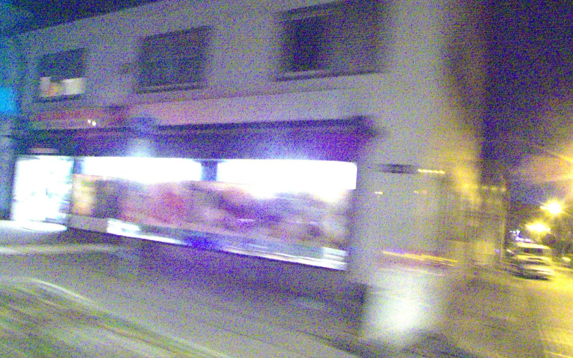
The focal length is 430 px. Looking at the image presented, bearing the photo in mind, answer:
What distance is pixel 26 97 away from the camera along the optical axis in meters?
15.7

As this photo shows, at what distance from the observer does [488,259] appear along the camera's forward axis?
4233 cm

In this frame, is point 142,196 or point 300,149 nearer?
point 300,149

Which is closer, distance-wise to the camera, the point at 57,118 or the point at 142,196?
the point at 142,196

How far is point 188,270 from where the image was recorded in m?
9.64

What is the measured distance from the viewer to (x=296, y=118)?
954 cm

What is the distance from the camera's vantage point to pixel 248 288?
860cm

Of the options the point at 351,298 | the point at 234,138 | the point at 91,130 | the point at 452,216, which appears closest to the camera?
the point at 351,298

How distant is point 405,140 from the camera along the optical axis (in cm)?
926

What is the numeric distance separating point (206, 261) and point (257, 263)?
4.95 ft

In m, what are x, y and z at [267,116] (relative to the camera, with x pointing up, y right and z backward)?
(1.34, -0.44, -9.84)

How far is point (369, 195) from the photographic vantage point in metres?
9.48

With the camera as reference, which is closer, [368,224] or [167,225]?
[368,224]

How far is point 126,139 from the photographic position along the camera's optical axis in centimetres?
1228

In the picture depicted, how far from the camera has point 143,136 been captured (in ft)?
26.0

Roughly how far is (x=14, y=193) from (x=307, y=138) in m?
11.3

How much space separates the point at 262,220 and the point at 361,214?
2.29 meters

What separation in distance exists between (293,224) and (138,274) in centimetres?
353

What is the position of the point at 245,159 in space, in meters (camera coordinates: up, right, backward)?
(0.44, -0.99, -10.44)

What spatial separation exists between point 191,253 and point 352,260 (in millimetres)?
4211

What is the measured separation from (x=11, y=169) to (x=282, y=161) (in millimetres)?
11686

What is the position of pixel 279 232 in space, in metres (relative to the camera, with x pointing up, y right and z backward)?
(-1.18, -0.16, -9.87)

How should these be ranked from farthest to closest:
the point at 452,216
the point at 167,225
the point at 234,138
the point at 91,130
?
the point at 91,130 > the point at 452,216 > the point at 167,225 > the point at 234,138
